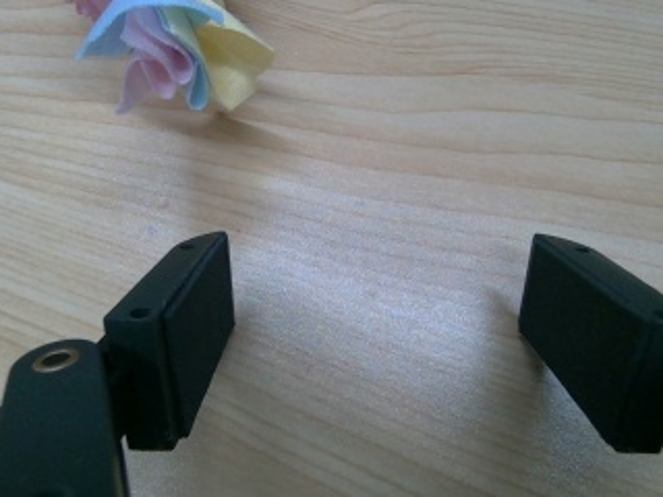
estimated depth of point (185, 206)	0.12 meters
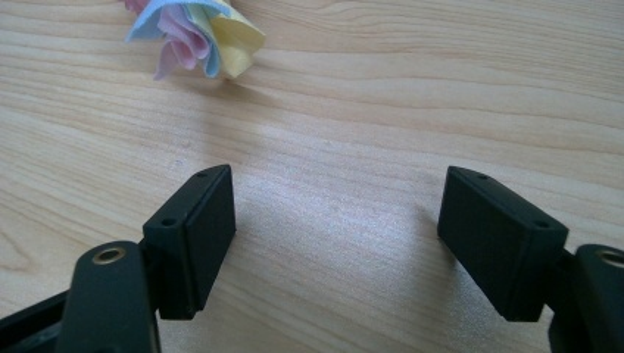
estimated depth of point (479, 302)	0.09 meters
